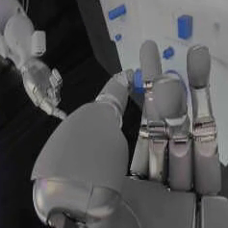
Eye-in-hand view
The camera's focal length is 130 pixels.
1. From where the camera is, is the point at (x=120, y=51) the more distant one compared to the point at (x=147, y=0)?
yes
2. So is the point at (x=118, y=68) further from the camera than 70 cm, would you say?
no
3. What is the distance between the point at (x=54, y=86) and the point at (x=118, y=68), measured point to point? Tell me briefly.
About 26.5 cm.
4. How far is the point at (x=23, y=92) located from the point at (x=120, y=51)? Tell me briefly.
Roughly 130.6 cm in a straight line.
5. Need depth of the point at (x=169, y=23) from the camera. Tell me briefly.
Somewhere near 16.0 cm.
